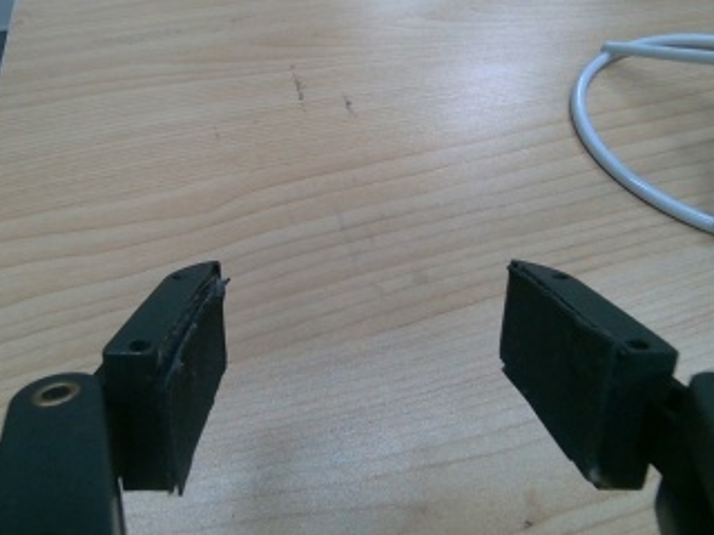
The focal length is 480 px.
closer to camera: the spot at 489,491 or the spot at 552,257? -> the spot at 489,491
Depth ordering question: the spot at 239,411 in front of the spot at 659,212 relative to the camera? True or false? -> true
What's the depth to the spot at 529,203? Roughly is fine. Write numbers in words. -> one hundred ninety-five millimetres
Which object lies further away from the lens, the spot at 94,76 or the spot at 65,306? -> the spot at 94,76
